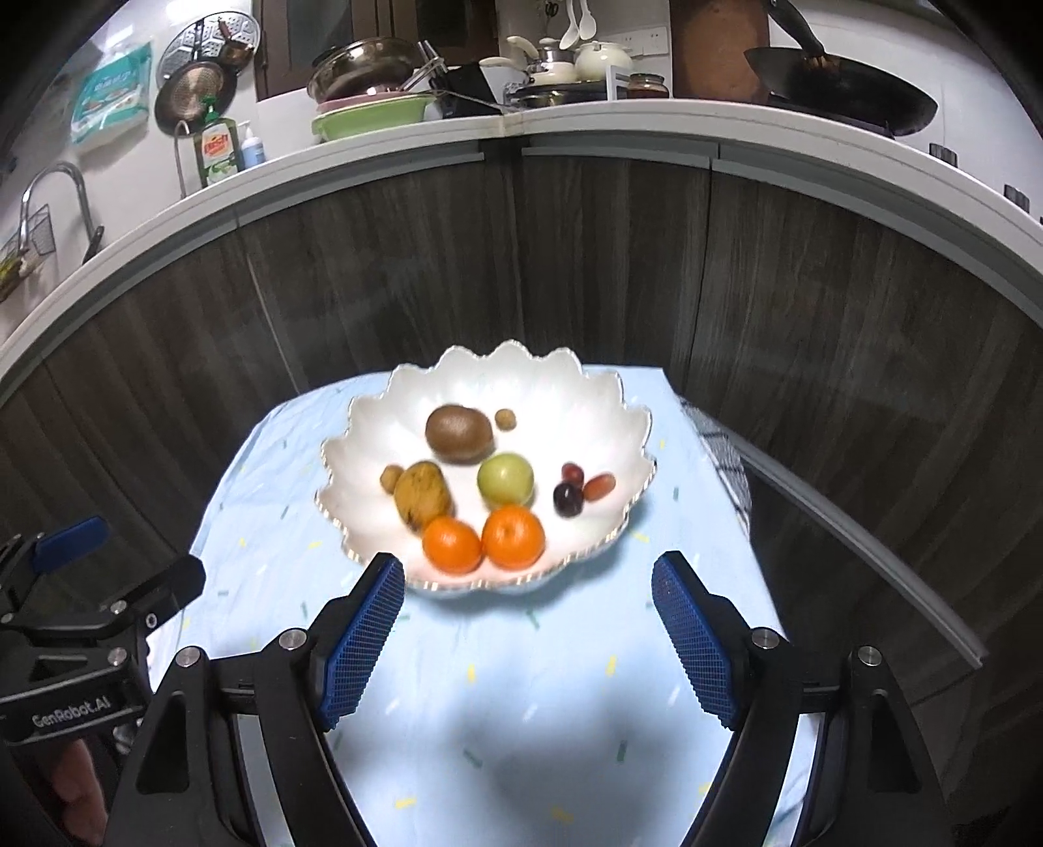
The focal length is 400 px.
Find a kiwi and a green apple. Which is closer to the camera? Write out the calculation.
Kiwi: pixel (457, 432), depth ≈ 35.9 cm
Green apple: pixel (505, 479), depth ≈ 31.5 cm
Comparison: 31.5 < 35.9
Closer to the camera: green apple
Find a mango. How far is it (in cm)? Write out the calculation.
Location: (422, 492)
Opposite edges: (398, 508), (444, 480)
Apparent size = √((444 − 398)² + (508 − 480)²) = 54 px
Actual size ≈ 4.5 cm
Depth = focal length × actual size ÷ apparent size = 400 × 4.5 ÷ 54 = 33.3 cm
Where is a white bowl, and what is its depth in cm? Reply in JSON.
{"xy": [485, 385], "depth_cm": 42.9}
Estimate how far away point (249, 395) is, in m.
0.520
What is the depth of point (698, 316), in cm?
42.8
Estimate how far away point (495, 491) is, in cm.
31.7
